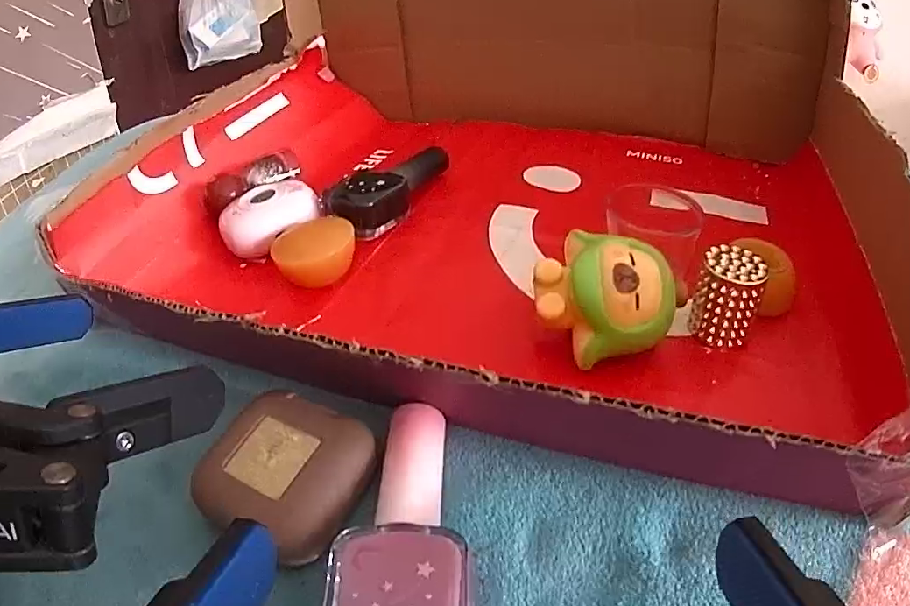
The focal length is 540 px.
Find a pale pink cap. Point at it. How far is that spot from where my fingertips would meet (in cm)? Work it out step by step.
Where the fingertips would meet: at (498, 516), depth ≈ 12.9 cm
Pale pink cap: at (412, 478), depth ≈ 14.0 cm
Ahead = object depth - fingertip depth = 14.0 - 12.9 = 1.1 cm
Right of the fingertips ≈ -2.3 cm
Down from the fingertips ≈ -0.7 cm
Total distance = √(ahead² + right² + down²) = √(1.1² + (-2.3)² + (-0.7)²) = 2.6 cm
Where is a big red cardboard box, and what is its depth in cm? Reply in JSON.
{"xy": [567, 66], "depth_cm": 30.7}
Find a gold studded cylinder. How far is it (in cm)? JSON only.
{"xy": [733, 280], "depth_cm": 16.7}
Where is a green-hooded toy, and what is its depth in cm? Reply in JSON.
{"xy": [611, 292], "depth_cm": 16.1}
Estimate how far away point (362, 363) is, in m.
0.141
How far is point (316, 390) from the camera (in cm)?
18.3
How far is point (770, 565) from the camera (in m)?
0.083
